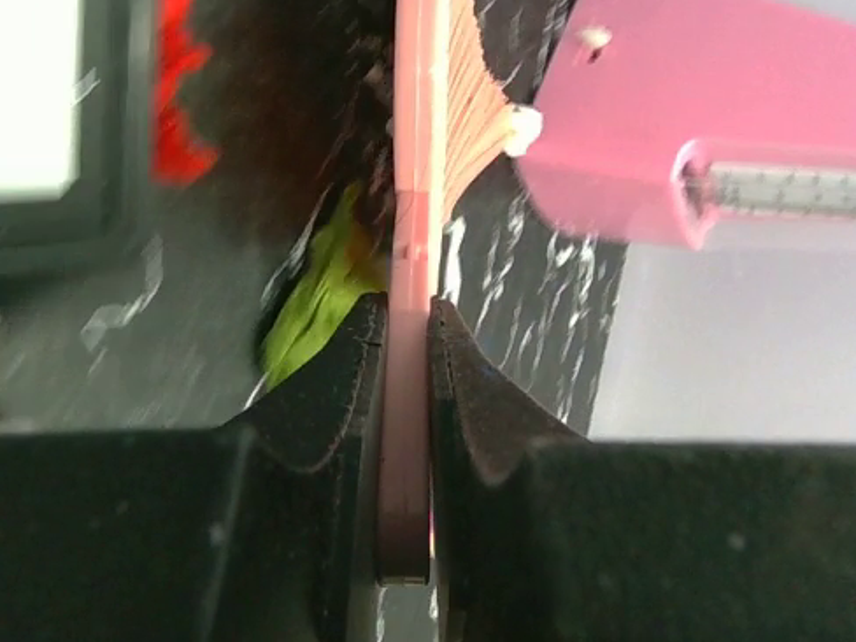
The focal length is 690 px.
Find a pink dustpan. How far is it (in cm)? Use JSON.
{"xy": [699, 102], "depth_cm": 26.5}
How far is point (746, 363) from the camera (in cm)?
42.3
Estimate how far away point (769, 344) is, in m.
0.416
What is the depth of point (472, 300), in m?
0.291
